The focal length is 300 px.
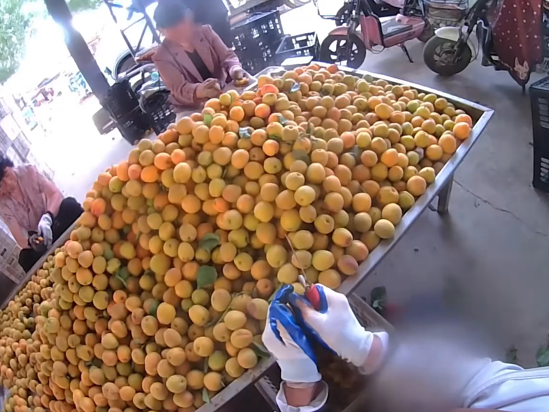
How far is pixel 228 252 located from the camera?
0.64 metres

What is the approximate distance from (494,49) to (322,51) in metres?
1.26

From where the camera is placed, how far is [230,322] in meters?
0.54

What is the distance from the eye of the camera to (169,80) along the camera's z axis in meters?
1.33

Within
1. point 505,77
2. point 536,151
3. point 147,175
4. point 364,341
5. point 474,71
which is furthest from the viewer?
point 474,71

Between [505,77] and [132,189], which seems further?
[505,77]

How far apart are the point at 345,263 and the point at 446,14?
1.62m

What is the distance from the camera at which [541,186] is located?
89.6 centimetres

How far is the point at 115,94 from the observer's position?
8.081ft

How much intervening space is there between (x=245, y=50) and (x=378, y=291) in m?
2.32

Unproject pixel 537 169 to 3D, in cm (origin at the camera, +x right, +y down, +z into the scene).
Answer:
(112.8, -15.2, 88.4)

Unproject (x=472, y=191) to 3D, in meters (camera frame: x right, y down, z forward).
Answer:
(0.875, -0.060, 1.093)

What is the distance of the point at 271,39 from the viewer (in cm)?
240.0

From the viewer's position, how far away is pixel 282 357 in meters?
0.39

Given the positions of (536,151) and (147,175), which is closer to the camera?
(147,175)

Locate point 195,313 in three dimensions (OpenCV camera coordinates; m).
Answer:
(-0.169, 0.227, 0.581)

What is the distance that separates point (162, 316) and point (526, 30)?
6.167 feet

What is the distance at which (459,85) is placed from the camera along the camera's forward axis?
5.363ft

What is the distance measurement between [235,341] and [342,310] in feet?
0.79

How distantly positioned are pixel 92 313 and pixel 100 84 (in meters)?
2.73

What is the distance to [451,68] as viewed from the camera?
1.61 meters

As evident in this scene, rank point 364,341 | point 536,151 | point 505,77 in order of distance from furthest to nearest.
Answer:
point 505,77 > point 536,151 > point 364,341
